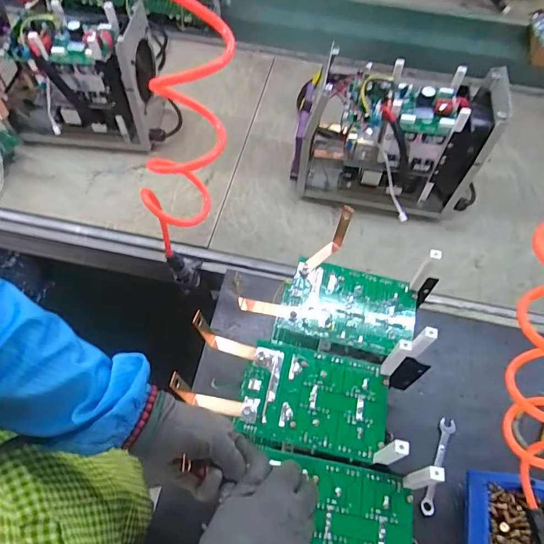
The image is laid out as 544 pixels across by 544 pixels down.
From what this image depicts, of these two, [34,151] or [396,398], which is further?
[34,151]

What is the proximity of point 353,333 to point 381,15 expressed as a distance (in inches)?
41.72

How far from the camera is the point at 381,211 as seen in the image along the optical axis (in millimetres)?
791

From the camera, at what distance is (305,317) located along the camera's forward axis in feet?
1.76

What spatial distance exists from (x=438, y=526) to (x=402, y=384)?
18.0 cm

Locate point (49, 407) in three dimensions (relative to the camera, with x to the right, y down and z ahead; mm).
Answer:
(-193, 118, 361)

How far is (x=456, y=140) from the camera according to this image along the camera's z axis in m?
0.65

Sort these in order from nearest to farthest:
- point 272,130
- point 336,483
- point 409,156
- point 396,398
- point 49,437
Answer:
point 49,437
point 336,483
point 396,398
point 409,156
point 272,130

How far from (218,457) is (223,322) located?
27.2 cm

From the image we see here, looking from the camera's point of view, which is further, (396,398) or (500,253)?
(500,253)

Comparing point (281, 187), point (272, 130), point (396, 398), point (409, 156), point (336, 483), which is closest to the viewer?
point (336, 483)

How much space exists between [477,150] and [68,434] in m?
0.68

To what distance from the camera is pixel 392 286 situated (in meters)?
0.56

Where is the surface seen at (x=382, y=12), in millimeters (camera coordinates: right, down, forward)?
(317, -746, 1193)

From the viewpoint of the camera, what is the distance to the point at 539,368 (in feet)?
2.10

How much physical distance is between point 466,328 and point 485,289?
9.5 centimetres

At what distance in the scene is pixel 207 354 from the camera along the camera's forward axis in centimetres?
63.9

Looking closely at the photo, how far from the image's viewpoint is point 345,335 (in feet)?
1.75

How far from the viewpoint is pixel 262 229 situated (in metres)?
0.79

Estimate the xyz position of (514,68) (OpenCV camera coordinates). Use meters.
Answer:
(0.614, -0.517, 1.052)

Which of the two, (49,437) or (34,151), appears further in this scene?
(34,151)

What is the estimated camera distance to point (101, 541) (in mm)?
424

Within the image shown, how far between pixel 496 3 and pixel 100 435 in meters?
1.45
